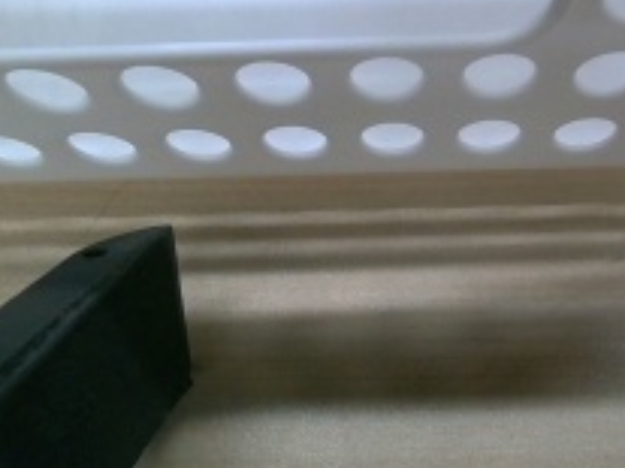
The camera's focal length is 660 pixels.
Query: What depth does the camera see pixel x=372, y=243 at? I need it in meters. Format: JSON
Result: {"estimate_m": 0.106}
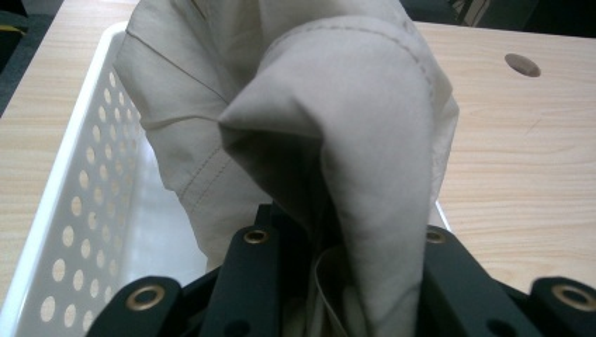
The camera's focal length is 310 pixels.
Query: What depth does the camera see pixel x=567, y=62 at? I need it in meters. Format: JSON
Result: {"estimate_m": 0.434}
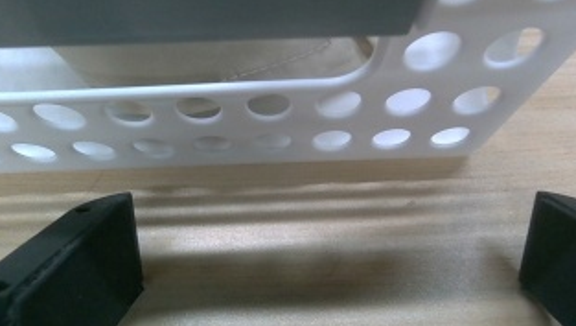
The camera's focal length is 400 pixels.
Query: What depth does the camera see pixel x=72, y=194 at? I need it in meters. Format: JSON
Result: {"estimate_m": 0.106}
